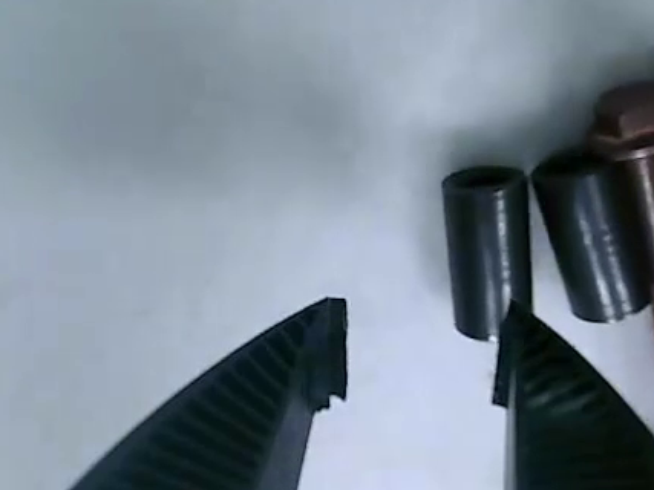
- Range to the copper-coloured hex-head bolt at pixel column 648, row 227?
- 5.5 inches
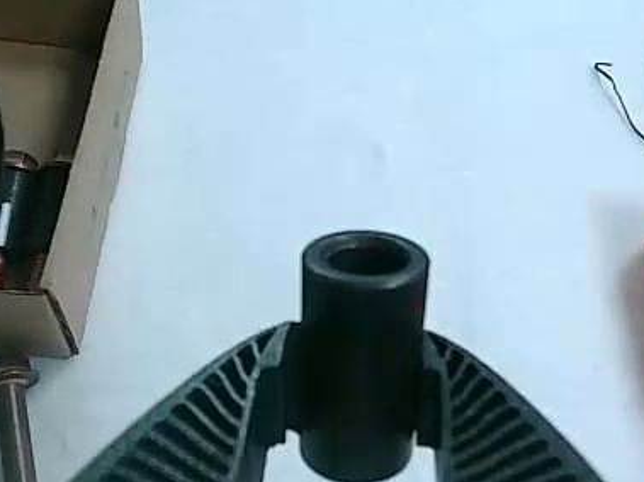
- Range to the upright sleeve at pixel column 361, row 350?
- 4.8 inches
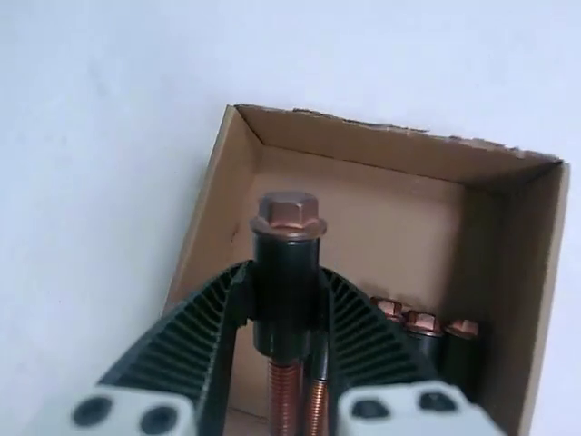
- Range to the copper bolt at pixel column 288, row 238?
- 4.6 inches
